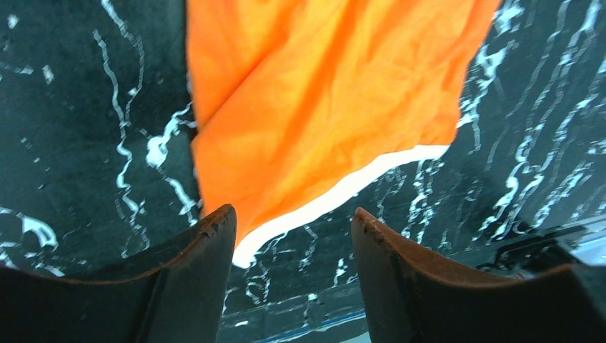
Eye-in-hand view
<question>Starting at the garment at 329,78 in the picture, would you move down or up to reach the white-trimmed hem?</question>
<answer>down</answer>
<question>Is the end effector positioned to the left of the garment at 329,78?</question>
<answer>Yes.</answer>
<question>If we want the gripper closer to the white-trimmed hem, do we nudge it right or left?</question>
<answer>right</answer>
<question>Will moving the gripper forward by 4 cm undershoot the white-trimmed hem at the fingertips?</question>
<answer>Yes.</answer>
